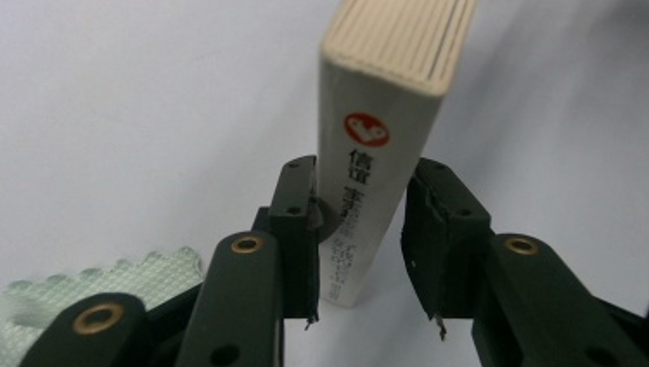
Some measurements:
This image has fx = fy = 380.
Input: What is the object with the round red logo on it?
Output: It looks like a small, thick-paged book standing on end.
Input: please estimate depth for the point at (471, 284)
(Unit: inches) A rough figure will do.
Output: 3
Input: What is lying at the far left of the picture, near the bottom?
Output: It is a pale green piece of cloth with a scalloped edge.
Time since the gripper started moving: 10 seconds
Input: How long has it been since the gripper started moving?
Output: It has been 10 seconds since the gripper started moving.
Input: So how far away from us is the pale green scalloped cloth at (77, 289) in this picture? (Unit: inches) A rough figure will do.
Output: 7
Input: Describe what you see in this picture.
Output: A black two-fingered gripper reaches in from the bottom, with its fingers on either side of a white book that has a red logo and Chinese characters on its spine. The book stands on a plain, pale surface. A pale green cloth with a scalloped edge lies off to one side.
